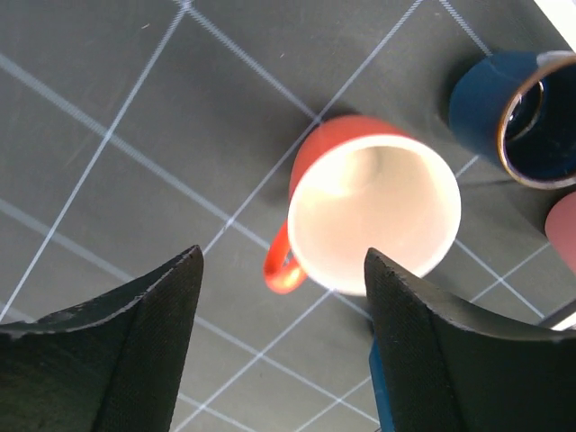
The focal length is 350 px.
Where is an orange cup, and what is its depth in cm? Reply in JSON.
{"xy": [371, 186], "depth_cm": 25.9}
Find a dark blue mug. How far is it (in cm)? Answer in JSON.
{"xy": [513, 103], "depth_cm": 16.5}
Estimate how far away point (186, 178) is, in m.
0.266
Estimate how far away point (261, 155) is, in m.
0.258
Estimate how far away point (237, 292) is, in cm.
31.4
